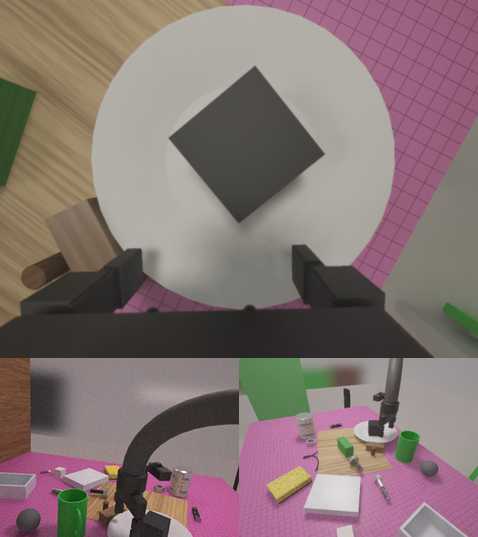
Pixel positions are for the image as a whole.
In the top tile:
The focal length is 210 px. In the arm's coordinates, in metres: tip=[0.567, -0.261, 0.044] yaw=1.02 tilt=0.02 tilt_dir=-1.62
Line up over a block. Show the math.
Block: pixel (85, 236)
Where the gripper would land: (222, 240)
Offset right in the image ~ -0.096 m
Offset up in the image ~ 0.014 m
Image right, in the arm's axes = (cos(yaw), sin(yaw)) = (cos(1.02), sin(1.02)) = (0.523, 0.852)
Image up, in the arm's axes = (-sin(yaw), cos(yaw)) = (-0.852, 0.523)
Move = offset right * image right + offset up * image up = -0.096 * (0.523, 0.852) + 0.014 * (-0.852, 0.523) = (-0.062, -0.074) m
New position = tip + move = (0.567, -0.261) + (-0.062, -0.074) = (0.505, -0.335) m
Distance to move = sqrt((-0.062)**2 + (-0.074)**2) = 0.097 m
Already lined up (within 0.02 m)? 0.097 >= 0.02, so no
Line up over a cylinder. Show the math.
Cylinder: pixel (44, 272)
Where the gripper would land: (222, 240)
Offset right in the image ~ -0.121 m
Offset up in the image ~ -0.009 m
Image right, in the arm's axes = (cos(yaw), sin(yaw)) = (cos(1.02), sin(1.02)) = (0.523, 0.852)
Image up, in the arm's axes = (-sin(yaw), cos(yaw)) = (-0.852, 0.523)
Move = offset right * image right + offset up * image up = -0.121 * (0.523, 0.852) + (-0.009) * (-0.852, 0.523) = (-0.056, -0.108) m
New position = tip + move = (0.567, -0.261) + (-0.056, -0.108) = (0.511, -0.369) m
Distance to move = sqrt((-0.056)**2 + (-0.108)**2) = 0.122 m
Already lined up (within 0.02 m)? 0.122 >= 0.02, so no
